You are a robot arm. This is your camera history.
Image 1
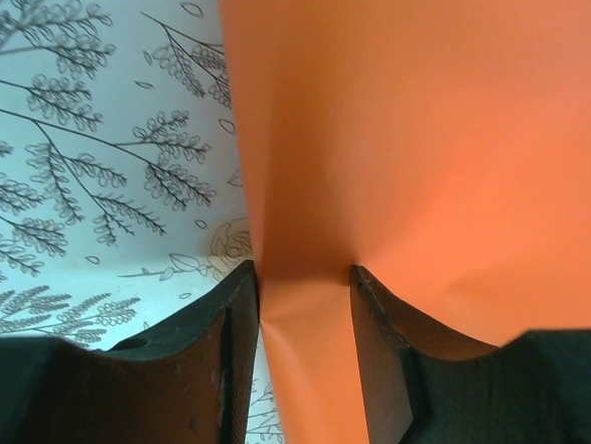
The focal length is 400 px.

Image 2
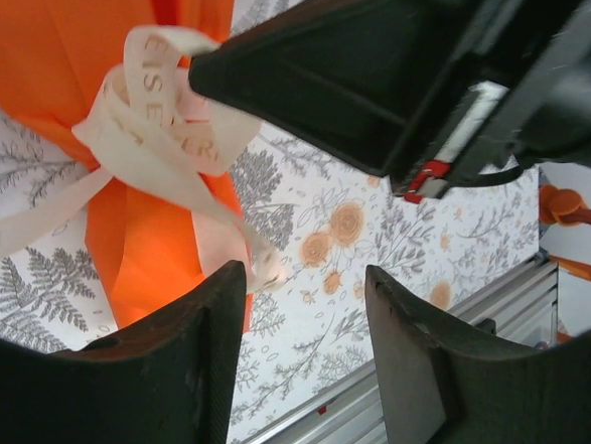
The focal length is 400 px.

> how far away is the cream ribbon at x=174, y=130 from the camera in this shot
0.165 meters
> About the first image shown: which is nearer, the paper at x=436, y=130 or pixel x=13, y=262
pixel x=13, y=262
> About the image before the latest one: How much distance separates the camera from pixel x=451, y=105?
0.154 meters
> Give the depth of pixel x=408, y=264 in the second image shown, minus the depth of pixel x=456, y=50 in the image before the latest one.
0.275 meters
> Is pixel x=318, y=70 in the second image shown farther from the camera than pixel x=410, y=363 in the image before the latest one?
yes
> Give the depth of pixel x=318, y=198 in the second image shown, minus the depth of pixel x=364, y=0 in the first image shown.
0.213 meters
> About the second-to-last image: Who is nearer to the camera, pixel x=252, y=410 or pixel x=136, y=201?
pixel x=136, y=201
